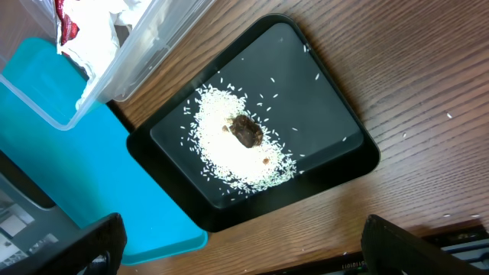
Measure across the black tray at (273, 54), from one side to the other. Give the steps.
Actual size ≈ 19.7 cm
Edge pixels: (201, 71), (290, 203)
Apparent size = √((290 − 201)² + (203 − 71)²) = 159 px
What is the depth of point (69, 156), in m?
0.445
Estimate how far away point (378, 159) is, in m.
0.242
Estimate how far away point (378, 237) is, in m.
0.084
